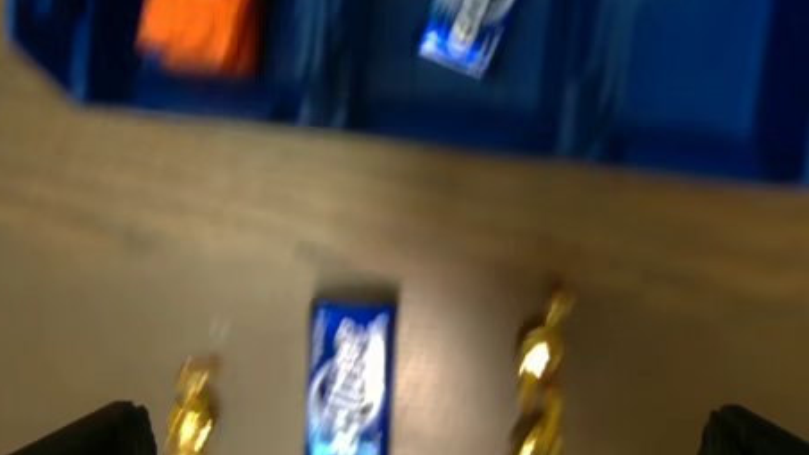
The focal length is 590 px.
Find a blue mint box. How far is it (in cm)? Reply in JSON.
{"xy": [352, 327], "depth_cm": 25.5}
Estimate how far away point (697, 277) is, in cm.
28.3
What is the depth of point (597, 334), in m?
0.283
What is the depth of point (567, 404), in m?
0.285
